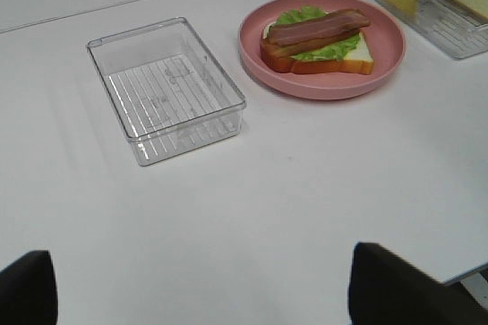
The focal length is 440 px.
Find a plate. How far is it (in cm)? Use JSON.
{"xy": [385, 37], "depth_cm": 58.3}
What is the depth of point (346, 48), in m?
0.552
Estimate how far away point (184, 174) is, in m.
0.468
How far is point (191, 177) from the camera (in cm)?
46.4
